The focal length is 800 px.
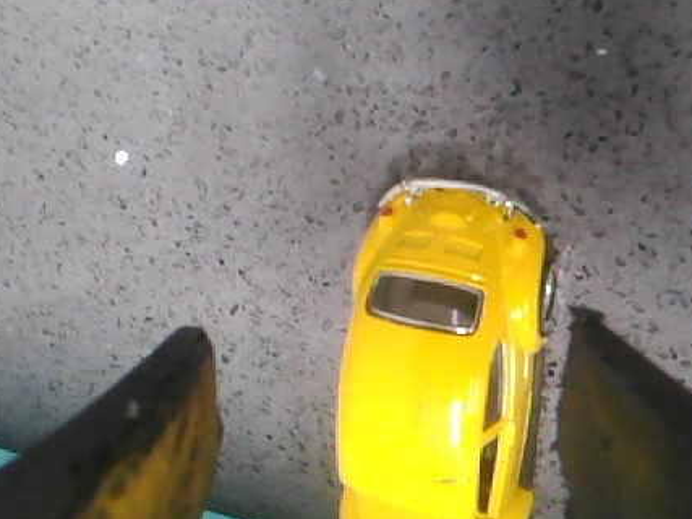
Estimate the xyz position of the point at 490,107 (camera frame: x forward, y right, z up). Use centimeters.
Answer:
(17.9, 3.3, 3.5)

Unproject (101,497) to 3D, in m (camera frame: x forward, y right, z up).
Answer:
(0.068, -0.020, -0.019)

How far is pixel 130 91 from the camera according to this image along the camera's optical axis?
0.225m

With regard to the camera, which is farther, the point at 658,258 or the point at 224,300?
the point at 224,300

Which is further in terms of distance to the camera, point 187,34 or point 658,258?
point 187,34

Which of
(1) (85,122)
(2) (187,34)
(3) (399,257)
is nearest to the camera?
(3) (399,257)

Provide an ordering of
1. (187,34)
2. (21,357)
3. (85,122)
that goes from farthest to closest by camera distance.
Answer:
(21,357)
(85,122)
(187,34)

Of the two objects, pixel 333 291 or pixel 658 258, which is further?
pixel 333 291

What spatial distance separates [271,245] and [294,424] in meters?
0.051

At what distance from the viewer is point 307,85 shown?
199 millimetres

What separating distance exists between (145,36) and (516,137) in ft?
0.349

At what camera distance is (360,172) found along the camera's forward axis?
199 millimetres

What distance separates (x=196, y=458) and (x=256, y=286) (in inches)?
4.91

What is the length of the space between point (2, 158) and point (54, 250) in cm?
3.3

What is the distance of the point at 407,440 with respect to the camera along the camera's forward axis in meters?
0.168

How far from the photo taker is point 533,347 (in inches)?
6.67

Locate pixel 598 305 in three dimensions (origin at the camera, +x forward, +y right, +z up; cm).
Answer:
(18.1, 5.7, -1.0)

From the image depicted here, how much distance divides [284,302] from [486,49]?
0.088 meters

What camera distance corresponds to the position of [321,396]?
0.731ft

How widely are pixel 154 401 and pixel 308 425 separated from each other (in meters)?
0.145

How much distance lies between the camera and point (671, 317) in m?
0.174

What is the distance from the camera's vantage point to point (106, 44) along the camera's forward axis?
0.734 feet

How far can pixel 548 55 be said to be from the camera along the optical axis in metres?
0.170
